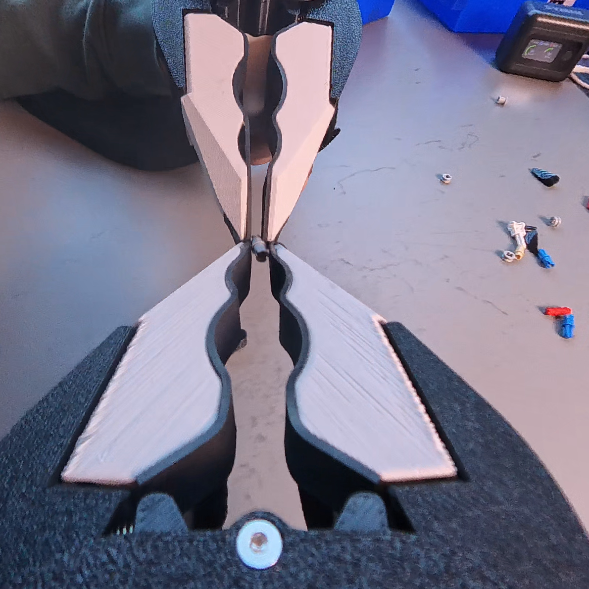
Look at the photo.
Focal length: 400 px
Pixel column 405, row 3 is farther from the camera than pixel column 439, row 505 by 0.495 m.
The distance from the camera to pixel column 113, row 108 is 0.298 m.
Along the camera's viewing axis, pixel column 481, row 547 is 0.058 m out.
